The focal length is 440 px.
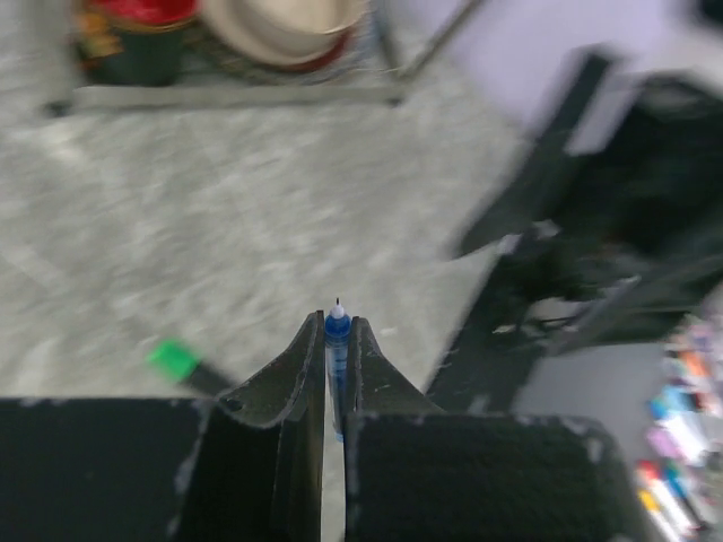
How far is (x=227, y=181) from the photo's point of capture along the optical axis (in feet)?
1.497

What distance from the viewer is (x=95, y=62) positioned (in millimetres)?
362

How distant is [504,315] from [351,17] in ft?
1.300

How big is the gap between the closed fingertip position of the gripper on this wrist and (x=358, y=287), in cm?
34.6

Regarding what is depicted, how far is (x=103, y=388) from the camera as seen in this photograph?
14.08 inches

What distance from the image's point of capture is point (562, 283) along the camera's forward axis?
0.511 metres

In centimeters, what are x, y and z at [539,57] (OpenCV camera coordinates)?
(27.0, -32.7, 66.0)

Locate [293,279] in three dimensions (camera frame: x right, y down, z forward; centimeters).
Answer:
(-7.0, 0.6, 46.2)

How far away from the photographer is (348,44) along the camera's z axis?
1.707 ft

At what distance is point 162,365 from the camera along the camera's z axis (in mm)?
368

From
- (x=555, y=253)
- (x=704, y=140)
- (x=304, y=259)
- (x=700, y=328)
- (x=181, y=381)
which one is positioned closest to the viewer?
(x=704, y=140)

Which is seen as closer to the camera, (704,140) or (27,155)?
(704,140)

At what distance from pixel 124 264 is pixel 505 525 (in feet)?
1.383

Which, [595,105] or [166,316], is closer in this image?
[595,105]

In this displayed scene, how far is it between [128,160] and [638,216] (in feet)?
1.365

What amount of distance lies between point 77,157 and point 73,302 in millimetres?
133

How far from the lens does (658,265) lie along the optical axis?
188 millimetres

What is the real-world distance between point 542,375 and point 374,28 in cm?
50.2

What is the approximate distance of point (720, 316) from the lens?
83.9 cm

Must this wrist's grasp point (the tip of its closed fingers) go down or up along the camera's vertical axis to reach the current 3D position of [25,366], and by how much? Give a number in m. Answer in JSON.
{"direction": "down", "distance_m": 0.054}

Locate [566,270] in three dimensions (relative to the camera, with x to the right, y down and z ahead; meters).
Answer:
(0.230, -0.004, 0.491)

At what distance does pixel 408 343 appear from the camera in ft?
1.661

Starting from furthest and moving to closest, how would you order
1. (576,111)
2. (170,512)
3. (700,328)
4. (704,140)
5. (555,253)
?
(700,328)
(555,253)
(576,111)
(704,140)
(170,512)

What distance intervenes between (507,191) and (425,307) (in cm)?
31.7

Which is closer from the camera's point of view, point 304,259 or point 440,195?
point 304,259

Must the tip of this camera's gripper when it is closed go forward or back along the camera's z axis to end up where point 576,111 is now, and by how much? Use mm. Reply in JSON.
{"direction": "forward", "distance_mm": 68}

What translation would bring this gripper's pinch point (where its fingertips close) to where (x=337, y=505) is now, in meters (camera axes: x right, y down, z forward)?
(0.002, 0.018, -0.082)
